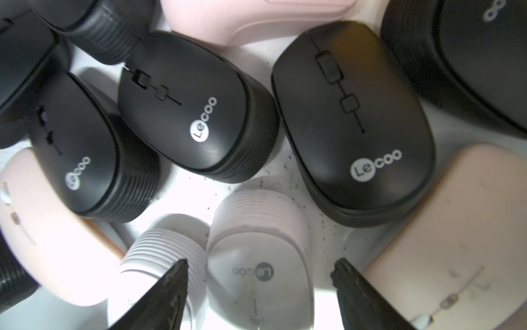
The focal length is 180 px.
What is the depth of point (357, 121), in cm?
7.8
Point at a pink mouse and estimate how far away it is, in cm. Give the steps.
Pixel: (220, 22)
Opposite edges: (168, 22), (326, 22)
Size in pixels = 326 - 168 = 158 px
Real size ~ 8.5 cm
Distance from the camera = focal length * real size / size in pixels = 180 * 8.5 / 158 = 9.7 cm
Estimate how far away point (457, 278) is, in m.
0.08
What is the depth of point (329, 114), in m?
0.08
